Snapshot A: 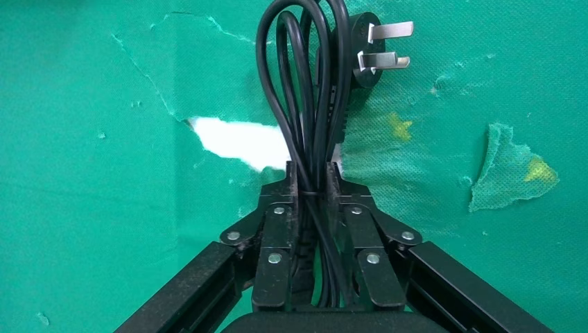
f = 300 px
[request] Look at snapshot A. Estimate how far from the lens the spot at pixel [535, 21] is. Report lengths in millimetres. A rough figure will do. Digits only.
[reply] 166
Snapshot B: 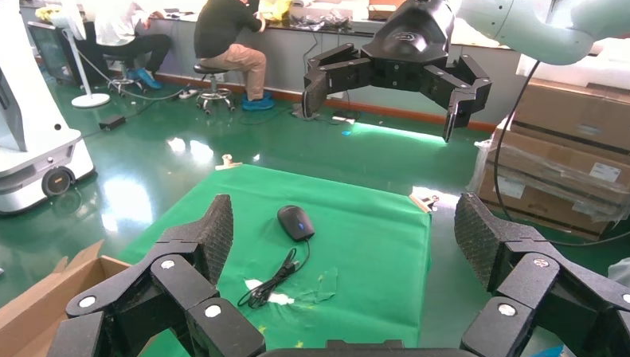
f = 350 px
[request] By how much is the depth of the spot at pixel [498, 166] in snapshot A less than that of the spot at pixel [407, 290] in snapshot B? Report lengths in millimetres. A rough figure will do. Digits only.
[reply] 448
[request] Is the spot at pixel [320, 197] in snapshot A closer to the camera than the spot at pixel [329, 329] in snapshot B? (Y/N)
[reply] Y
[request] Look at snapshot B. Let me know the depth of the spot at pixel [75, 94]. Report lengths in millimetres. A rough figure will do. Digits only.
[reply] 3738
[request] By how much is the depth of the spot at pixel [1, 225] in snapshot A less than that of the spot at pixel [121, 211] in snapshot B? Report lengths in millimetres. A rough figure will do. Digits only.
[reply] 1773
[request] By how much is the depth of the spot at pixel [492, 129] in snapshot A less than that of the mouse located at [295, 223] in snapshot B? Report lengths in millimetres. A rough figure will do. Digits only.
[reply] 568
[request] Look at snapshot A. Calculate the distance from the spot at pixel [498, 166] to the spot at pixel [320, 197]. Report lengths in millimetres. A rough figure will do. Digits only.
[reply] 110
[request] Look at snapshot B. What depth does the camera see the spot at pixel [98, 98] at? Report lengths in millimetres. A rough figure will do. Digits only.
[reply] 3634
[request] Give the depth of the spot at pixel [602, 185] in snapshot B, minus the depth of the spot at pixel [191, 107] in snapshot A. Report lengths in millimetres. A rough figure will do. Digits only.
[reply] 1454
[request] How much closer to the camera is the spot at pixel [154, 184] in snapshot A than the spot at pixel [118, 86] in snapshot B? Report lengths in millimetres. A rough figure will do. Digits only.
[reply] 3645
